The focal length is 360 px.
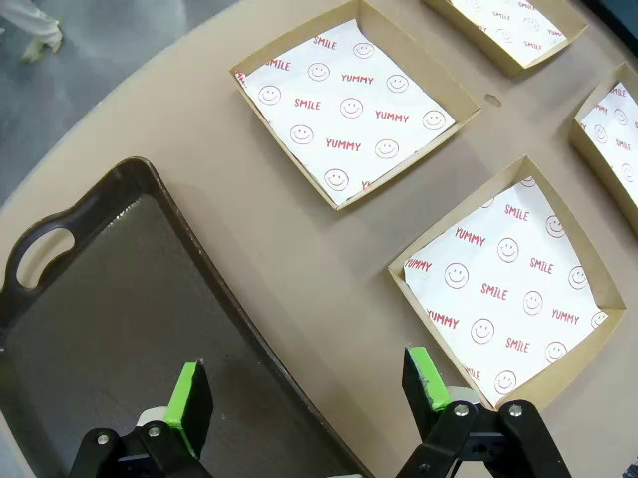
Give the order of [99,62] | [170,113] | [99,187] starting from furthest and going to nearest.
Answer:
[99,62] → [170,113] → [99,187]

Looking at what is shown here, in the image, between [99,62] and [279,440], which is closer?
[279,440]

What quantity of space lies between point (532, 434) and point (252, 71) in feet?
0.963

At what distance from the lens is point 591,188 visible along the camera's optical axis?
0.793ft

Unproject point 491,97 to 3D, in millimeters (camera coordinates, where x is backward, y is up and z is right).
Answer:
(-262, 126, 151)

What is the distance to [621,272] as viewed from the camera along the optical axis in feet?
0.748

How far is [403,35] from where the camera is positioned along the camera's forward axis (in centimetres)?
25.1

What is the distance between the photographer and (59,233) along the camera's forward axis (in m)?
0.274

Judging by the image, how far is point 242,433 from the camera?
0.233 meters

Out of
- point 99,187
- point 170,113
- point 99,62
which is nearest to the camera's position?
point 99,187

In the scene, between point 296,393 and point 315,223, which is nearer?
point 296,393

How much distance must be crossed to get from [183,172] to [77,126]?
5.97 inches

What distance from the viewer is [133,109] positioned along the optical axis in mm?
293

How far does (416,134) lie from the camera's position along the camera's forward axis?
26.1 centimetres

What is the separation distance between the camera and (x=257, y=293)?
25.3cm

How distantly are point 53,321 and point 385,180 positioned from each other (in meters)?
0.307

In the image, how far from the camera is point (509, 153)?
253 mm

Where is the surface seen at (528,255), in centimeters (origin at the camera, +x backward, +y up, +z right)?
(-23.5, -0.7, 15.9)

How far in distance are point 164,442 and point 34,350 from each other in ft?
0.939

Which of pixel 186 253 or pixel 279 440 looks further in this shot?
pixel 186 253

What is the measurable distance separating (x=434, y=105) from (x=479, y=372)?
206 millimetres

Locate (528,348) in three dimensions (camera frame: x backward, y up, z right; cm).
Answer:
(-22.5, -7.5, 15.8)

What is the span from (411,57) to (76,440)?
0.438 meters
